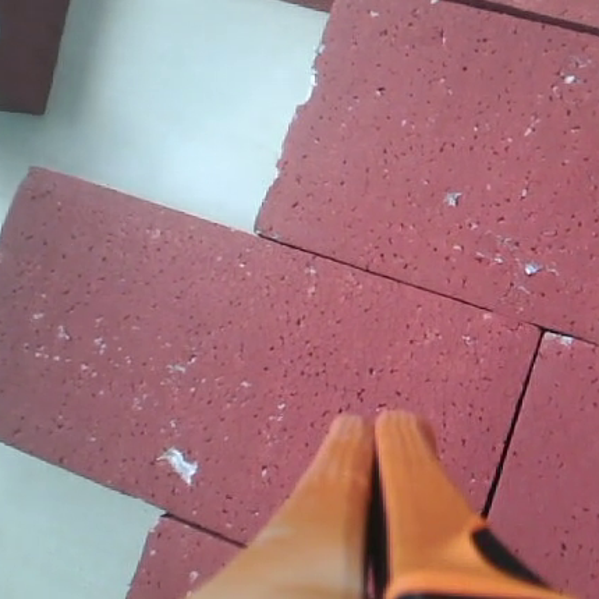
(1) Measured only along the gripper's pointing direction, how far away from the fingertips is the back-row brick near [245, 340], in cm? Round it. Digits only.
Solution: 16
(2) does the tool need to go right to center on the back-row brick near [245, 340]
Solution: nope
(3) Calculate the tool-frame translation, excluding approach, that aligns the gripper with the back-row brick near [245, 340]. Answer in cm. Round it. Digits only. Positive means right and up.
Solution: (-5, -5)
